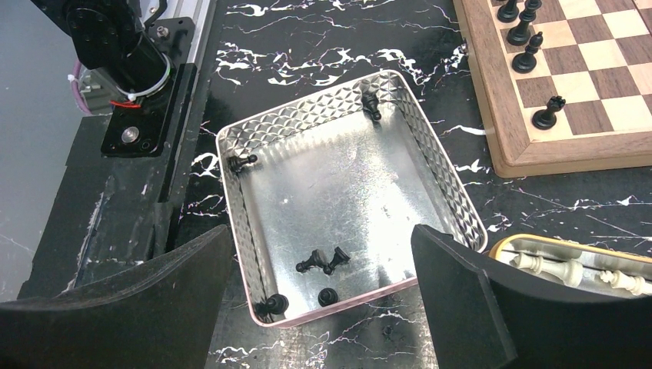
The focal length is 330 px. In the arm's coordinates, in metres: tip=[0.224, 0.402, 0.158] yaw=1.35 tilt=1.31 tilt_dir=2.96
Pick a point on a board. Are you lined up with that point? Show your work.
Board: at (593, 55)
Where the gripper would land if lowered vertically: (344, 280)
Error right in the picture ≈ 0.228 m
Error up in the picture ≈ 0.179 m
Picture right, in the arm's axes = (cos(yaw), sin(yaw)) = (cos(1.35), sin(1.35)) = (0.219, 0.976)
Picture up, in the arm's axes = (-sin(yaw), cos(yaw)) = (-0.976, 0.219)
Move = error right × picture right + error up × picture up = 0.228 × (0.219, 0.976) + 0.179 × (-0.976, 0.219) = (-0.125, 0.262) m
Goal = tip + move = (0.224, 0.402) + (-0.125, 0.262) = (0.099, 0.664) m
Length of the move = √((-0.125)² + 0.262²) = 0.290 m
Lined up (within 0.02 m)? 0.290 ≥ 0.02, so no
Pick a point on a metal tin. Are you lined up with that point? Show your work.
Metal tin: at (349, 180)
Where the gripper would land if lowered vertically: (344, 280)
Error right in the picture ≈ 0.008 m
Error up in the picture ≈ 0.088 m
Picture right, in the arm's axes = (cos(yaw), sin(yaw)) = (cos(1.35), sin(1.35)) = (0.219, 0.976)
Picture up, in the arm's axes = (-sin(yaw), cos(yaw)) = (-0.976, 0.219)
Move = error right × picture right + error up × picture up = 0.008 × (0.219, 0.976) + 0.088 × (-0.976, 0.219) = (-0.084, 0.027) m
Goal = tip + move = (0.224, 0.402) + (-0.084, 0.027) = (0.140, 0.429) m
Length of the move = √((-0.084)² + 0.027²) = 0.088 m
Lined up (within 0.02 m)? 0.088 ≥ 0.02, so no
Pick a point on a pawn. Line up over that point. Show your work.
Pawn: at (523, 63)
Where the gripper would land if lowered vertically: (344, 280)
Error right in the picture ≈ 0.166 m
Error up in the picture ≈ 0.173 m
Picture right, in the arm's axes = (cos(yaw), sin(yaw)) = (cos(1.35), sin(1.35)) = (0.219, 0.976)
Picture up, in the arm's axes = (-sin(yaw), cos(yaw)) = (-0.976, 0.219)
Move = error right × picture right + error up × picture up = 0.166 × (0.219, 0.976) + 0.173 × (-0.976, 0.219) = (-0.132, 0.200) m
Goal = tip + move = (0.224, 0.402) + (-0.132, 0.200) = (0.092, 0.602) m
Length of the move = √((-0.132)² + 0.200²) = 0.240 m
Lined up to begin with (within 0.02 m)? 0.240 ≥ 0.02, so no
